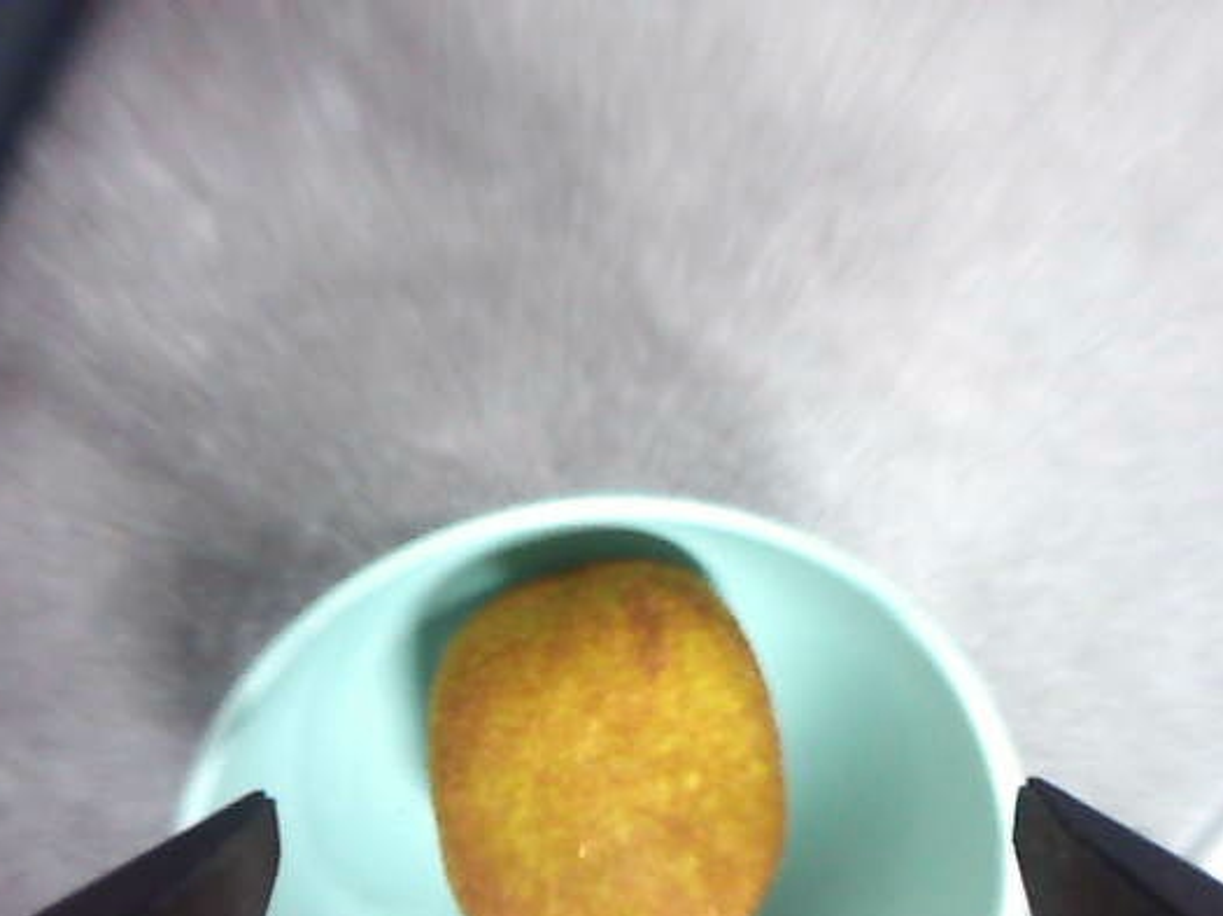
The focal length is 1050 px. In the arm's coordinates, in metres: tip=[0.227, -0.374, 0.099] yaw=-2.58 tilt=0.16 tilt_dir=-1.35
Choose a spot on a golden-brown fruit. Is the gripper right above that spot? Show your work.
Golden-brown fruit: at (606, 777)
Spot straight below the gripper: (646, 716)
Gap right in the image ≈ -0.006 m
Gap up in the image ≈ -0.009 m
Image right, in the arm's axes = (cos(yaw), sin(yaw)) = (cos(-2.58), sin(-2.58)) = (-0.846, -0.533)
Image up, in the arm's axes = (-sin(yaw), cos(yaw)) = (0.533, -0.846)
Move = gap right × image right + gap up × image up = -0.006 × (-0.846, -0.533) + (-0.009) × (0.533, -0.846) = (0.000, 0.011) m
Goal = tip + move = (0.227, -0.374) + (0.000, 0.011) = (0.227, -0.363) m
Length of the move = √(0.000² + 0.011²) = 0.011 m
Lined up (within 0.02 m)? 0.011 < 0.02, so yes
